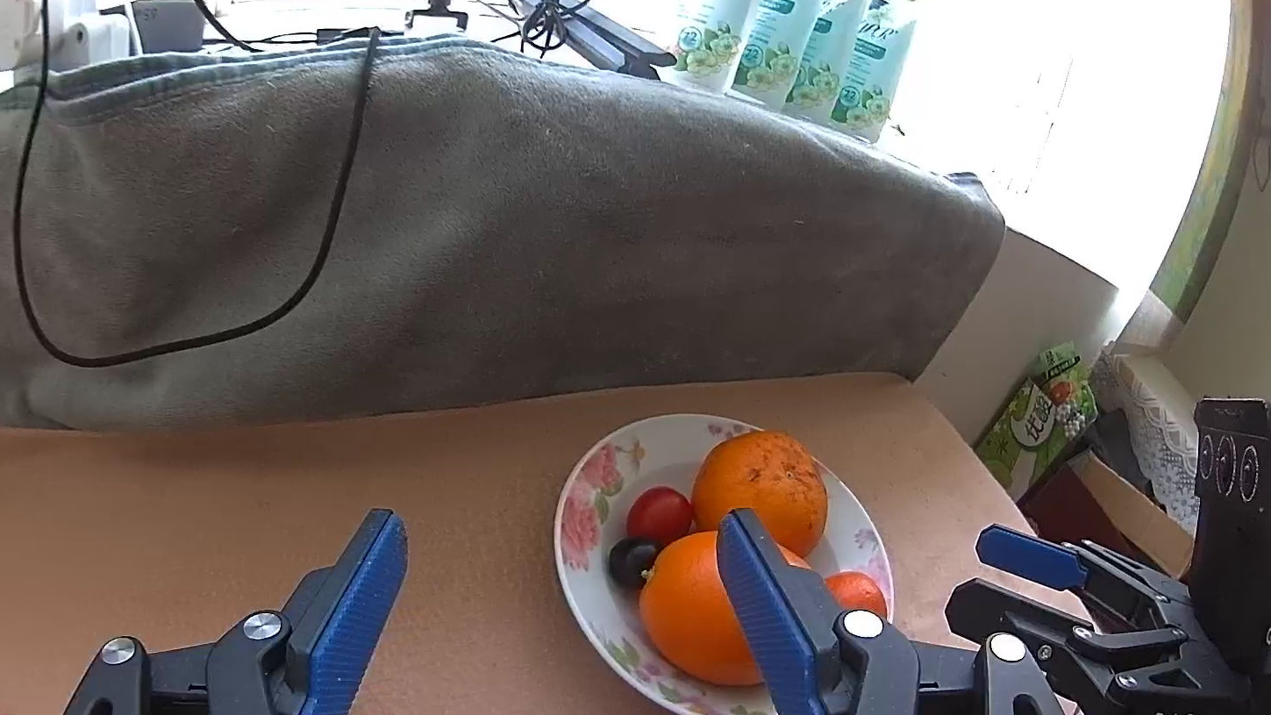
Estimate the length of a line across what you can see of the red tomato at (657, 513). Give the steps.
Real size: about 3.0 cm
Edge pixels: (631, 505), (691, 525)
Apparent size = sqrt((691 - 631)^2 + (525 - 505)^2) = 63 px
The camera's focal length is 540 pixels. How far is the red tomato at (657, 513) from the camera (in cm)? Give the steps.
Distance = focal length * real size / apparent size = 540 * 3.0 / 63 = 25.7 cm
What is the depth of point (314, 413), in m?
0.25
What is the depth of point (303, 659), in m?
0.07
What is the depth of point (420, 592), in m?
0.22
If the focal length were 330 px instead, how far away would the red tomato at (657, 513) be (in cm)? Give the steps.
Distance = focal length * real size / apparent size = 330 * 3.0 / 63 = 15.7 cm
